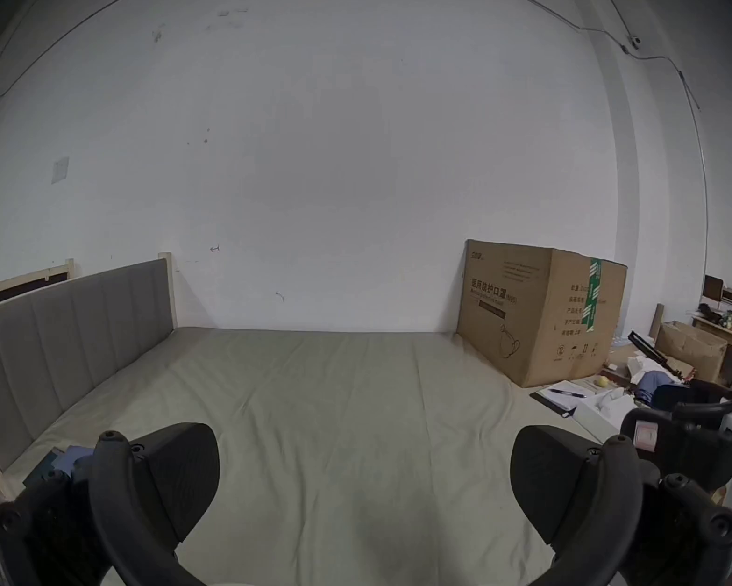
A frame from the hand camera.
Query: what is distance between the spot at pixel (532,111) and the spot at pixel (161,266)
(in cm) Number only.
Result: 220.3
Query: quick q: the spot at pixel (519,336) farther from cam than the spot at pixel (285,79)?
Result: No.
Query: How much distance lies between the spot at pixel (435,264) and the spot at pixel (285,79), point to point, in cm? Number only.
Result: 122.9
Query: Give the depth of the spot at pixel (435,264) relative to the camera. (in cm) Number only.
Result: 130.9
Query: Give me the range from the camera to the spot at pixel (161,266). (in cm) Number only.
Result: 102.0
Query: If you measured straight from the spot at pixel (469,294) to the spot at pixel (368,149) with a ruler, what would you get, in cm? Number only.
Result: 86.7
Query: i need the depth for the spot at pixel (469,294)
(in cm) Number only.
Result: 127.6
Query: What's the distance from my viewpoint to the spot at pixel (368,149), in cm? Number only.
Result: 114.5
